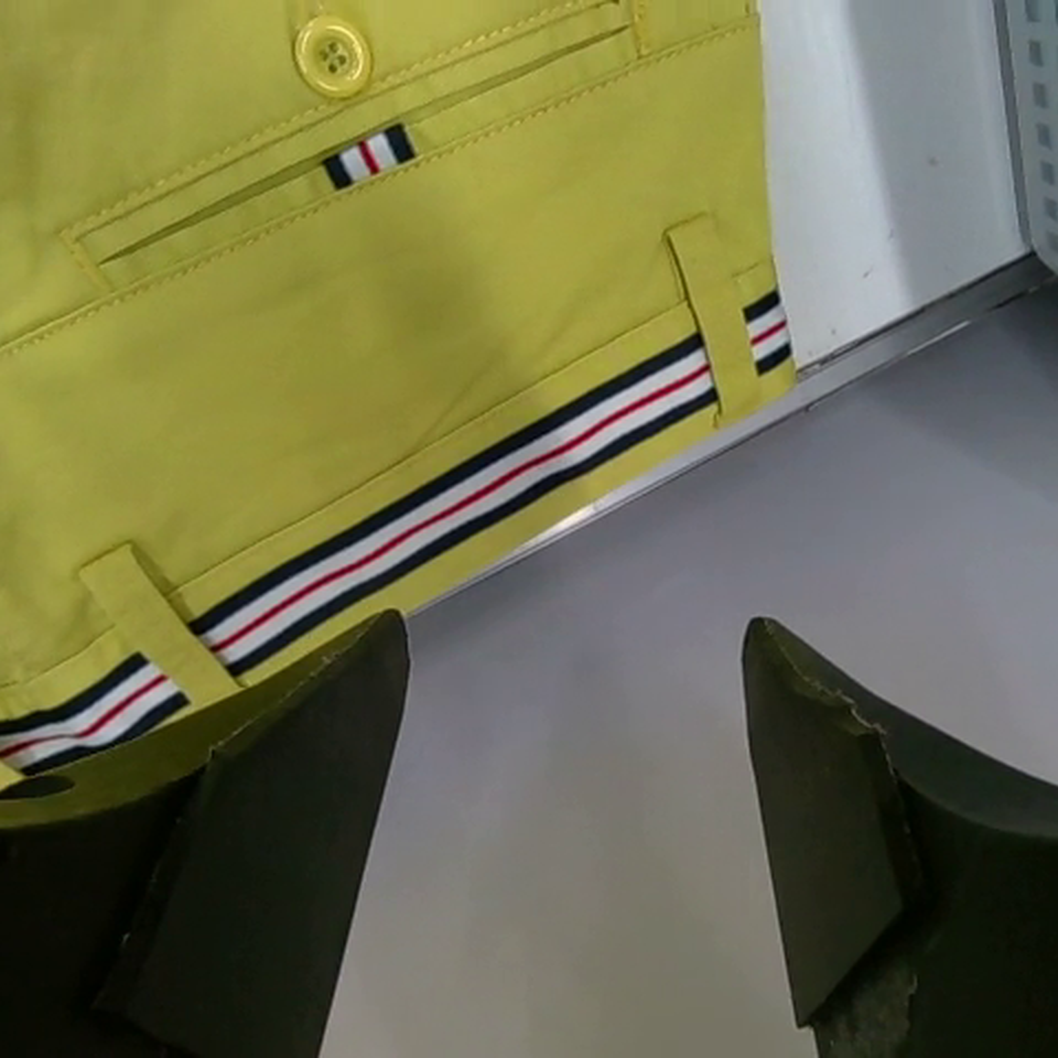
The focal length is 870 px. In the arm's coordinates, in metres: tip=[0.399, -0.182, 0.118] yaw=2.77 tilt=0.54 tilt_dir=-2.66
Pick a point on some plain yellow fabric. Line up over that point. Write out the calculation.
Plain yellow fabric: pixel (115, 578)
Going straight down, the gripper lands at: (461, 456)
Error right in the picture ≈ -0.084 m
Error up in the picture ≈ -0.018 m
Picture right, in the arm's axes = (cos(yaw), sin(yaw)) = (cos(2.77), sin(2.77)) = (-0.932, 0.363)
Picture up, in the arm's axes = (-sin(yaw), cos(yaw)) = (-0.363, -0.932)
Move = error right · picture right + error up · picture up = -0.084 · (-0.932, 0.363) + (-0.018) · (-0.363, -0.932) = (0.085, -0.014) m
New position = tip + move = (0.399, -0.182) + (0.085, -0.014) = (0.484, -0.196) m
Length of the move = √(0.085² + (-0.014)²) = 0.086 m
Lined up to begin with (within 0.02 m)? 0.086 ≥ 0.02, so no
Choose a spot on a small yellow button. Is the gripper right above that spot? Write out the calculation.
Small yellow button: pixel (331, 49)
Going straight down, the gripper lands at: (461, 456)
Error right in the picture ≈ -0.019 m
Error up in the picture ≈ 0.091 m
Picture right, in the arm's axes = (cos(yaw), sin(yaw)) = (cos(2.77), sin(2.77)) = (-0.932, 0.363)
Picture up, in the arm's axes = (-sin(yaw), cos(yaw)) = (-0.363, -0.932)
Move = error right · picture right + error up · picture up = -0.019 · (-0.932, 0.363) + 0.091 · (-0.363, -0.932) = (-0.015, -0.092) m
New position = tip + move = (0.399, -0.182) + (-0.015, -0.092) = (0.384, -0.274) m
Length of the move = √((-0.015)² + (-0.092)²) = 0.093 m
Lined up (within 0.02 m)? 0.093 ≥ 0.02, so no
